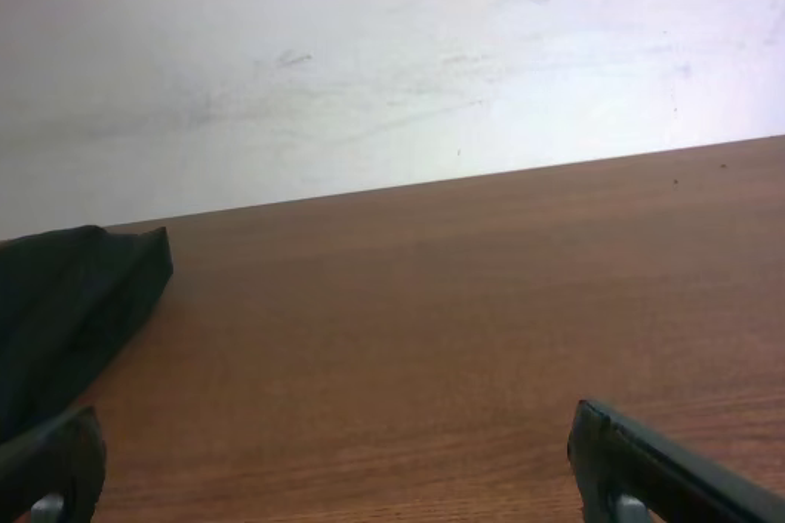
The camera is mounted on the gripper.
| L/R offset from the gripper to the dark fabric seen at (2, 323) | 247 millimeters left |
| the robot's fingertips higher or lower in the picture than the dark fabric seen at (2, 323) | lower |
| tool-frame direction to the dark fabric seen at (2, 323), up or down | down |
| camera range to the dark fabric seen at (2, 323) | 349 millimeters |
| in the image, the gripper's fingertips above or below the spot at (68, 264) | below |
